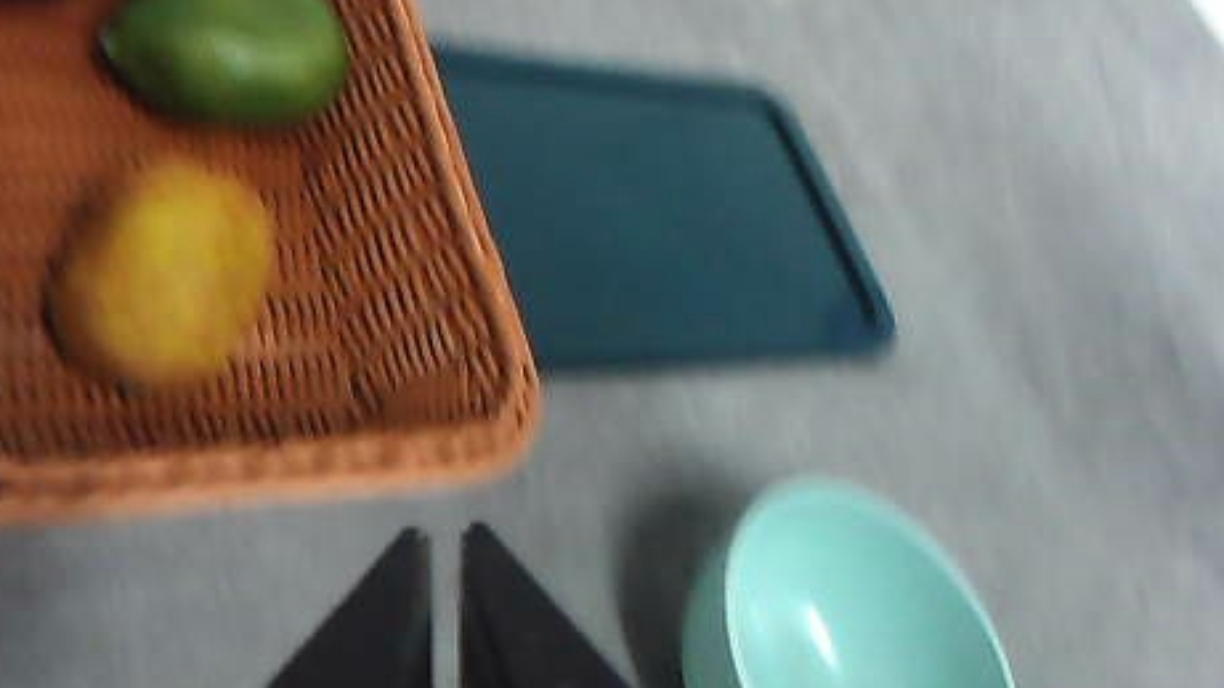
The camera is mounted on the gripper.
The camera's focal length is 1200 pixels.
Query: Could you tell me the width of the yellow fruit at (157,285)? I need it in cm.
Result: 5.8
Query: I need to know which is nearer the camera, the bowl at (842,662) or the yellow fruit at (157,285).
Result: yellow fruit
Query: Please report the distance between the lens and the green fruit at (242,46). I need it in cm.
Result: 39.6
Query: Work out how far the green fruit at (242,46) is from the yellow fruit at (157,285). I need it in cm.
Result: 9.9
